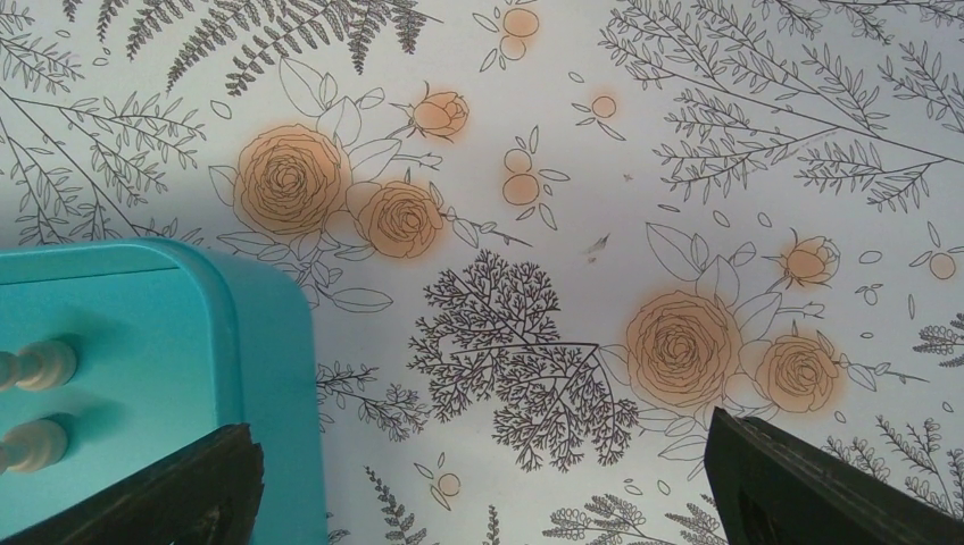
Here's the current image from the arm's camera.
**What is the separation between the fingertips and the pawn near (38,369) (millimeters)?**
about 149 mm

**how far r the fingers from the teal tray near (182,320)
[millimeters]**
about 124 mm

